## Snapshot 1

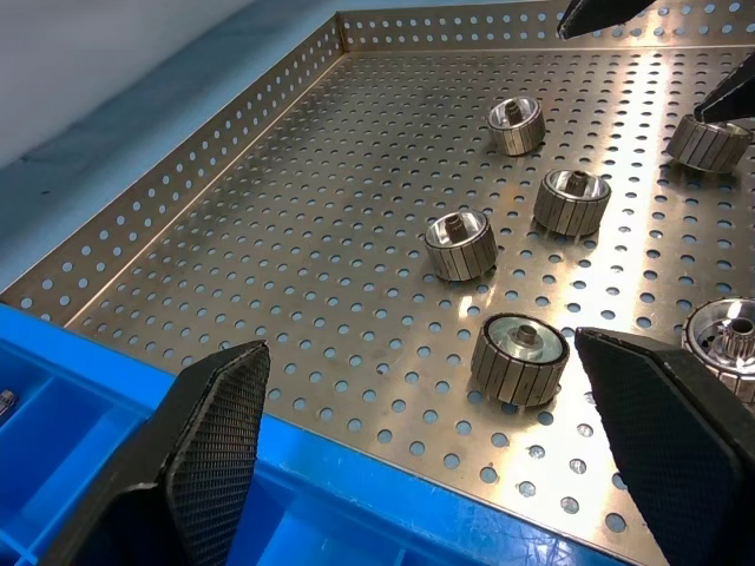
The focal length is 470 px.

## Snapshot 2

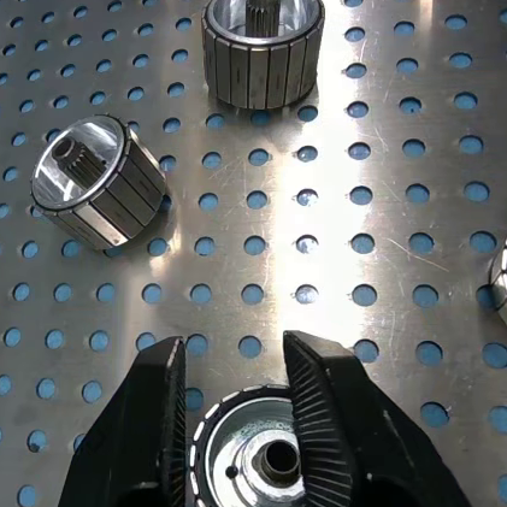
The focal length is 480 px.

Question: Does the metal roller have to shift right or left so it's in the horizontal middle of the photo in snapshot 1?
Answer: Left

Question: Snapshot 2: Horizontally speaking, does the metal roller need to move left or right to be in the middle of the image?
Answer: Right

